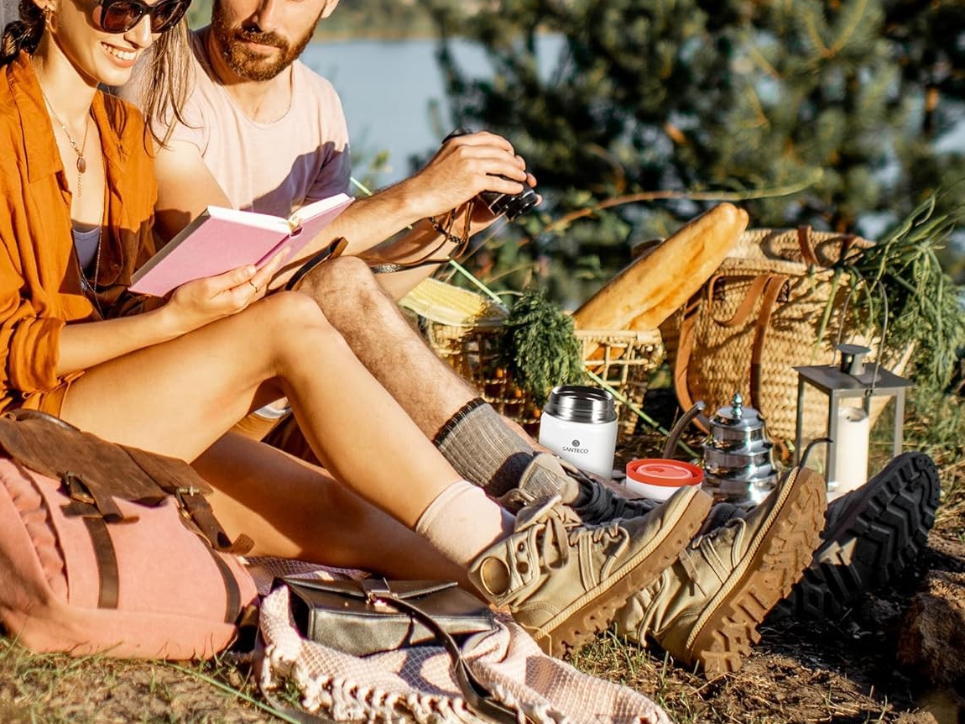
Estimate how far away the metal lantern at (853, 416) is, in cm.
350.4
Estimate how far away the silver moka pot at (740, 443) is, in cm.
327.1
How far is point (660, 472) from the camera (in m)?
3.434
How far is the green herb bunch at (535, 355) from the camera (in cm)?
390.4
